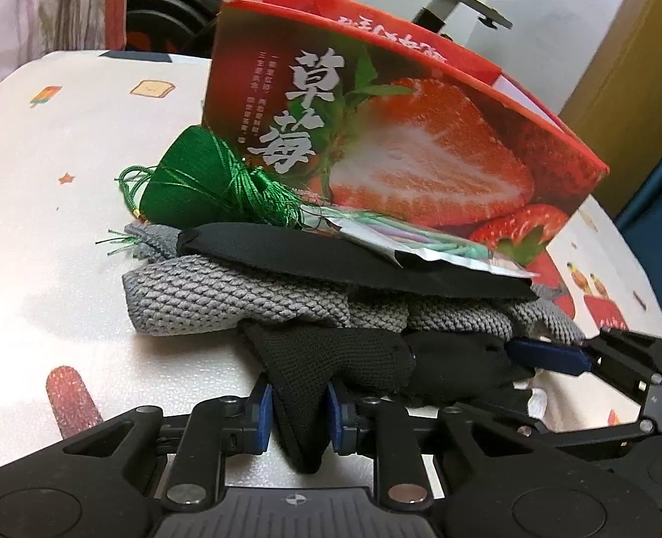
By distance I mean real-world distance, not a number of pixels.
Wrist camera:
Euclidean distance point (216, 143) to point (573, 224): 509 mm
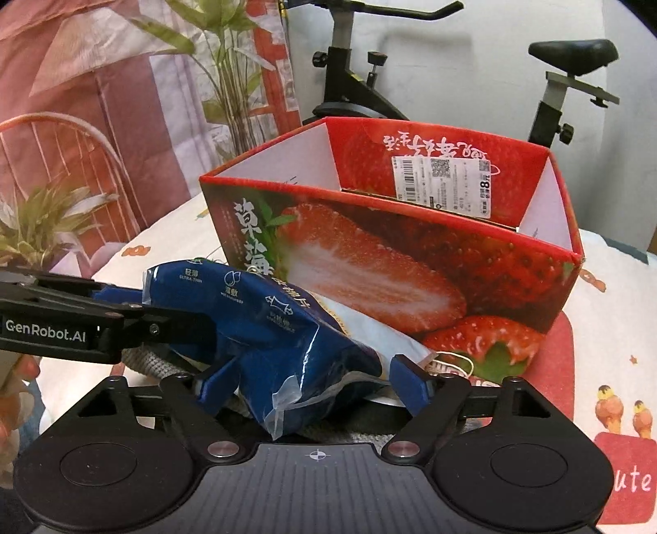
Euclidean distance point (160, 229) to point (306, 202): 381 mm
